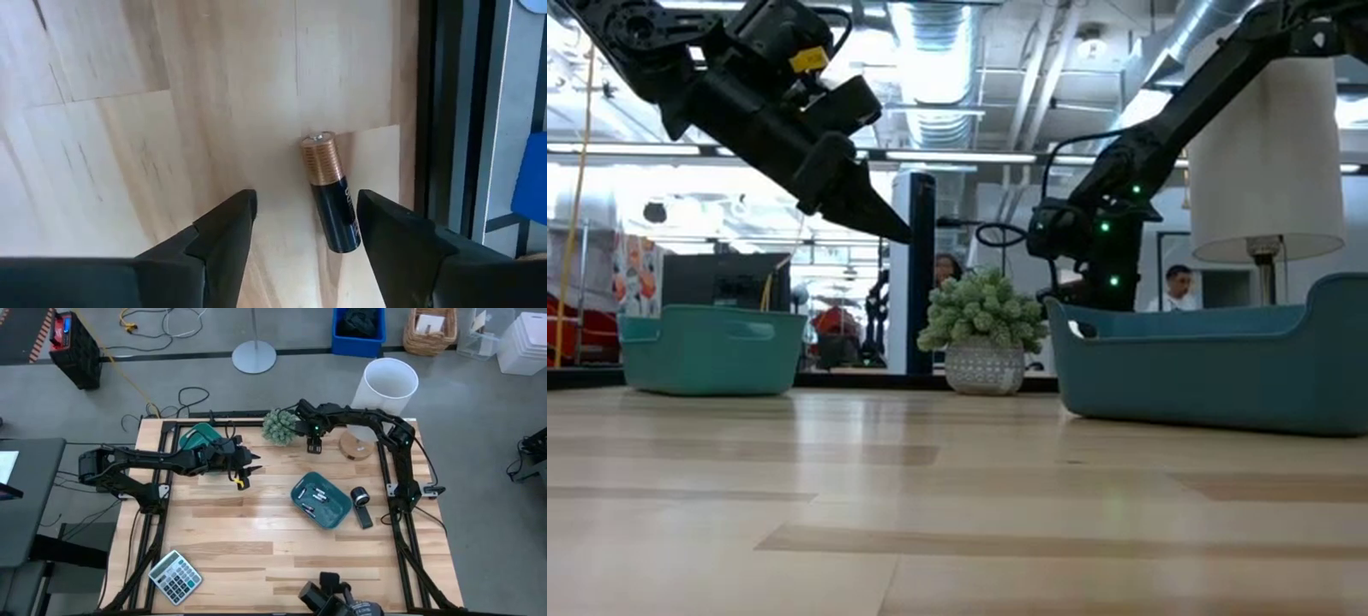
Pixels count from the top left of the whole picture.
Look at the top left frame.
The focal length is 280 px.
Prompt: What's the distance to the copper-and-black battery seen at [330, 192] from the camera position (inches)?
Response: 4.0 in

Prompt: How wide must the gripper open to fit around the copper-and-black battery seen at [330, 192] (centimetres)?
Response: 1.3 cm

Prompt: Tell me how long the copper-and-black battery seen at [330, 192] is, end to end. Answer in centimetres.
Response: 4.9 cm

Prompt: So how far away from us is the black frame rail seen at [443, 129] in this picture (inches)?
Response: 4.5 in

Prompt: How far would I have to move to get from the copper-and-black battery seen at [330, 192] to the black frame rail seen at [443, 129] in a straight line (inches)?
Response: 2.2 in

